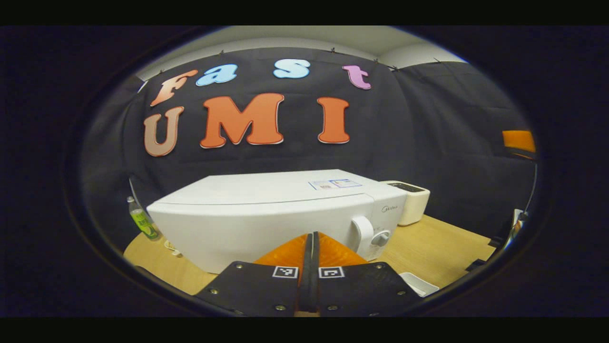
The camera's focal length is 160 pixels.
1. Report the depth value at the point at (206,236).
13.6 cm or so.
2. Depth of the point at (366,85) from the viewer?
The depth is 71.5 cm.
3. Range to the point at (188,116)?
Its depth is about 53.0 cm.
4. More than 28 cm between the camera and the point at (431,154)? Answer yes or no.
yes
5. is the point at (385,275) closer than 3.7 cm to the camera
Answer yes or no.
no
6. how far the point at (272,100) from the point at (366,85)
Approximately 57.0 cm.
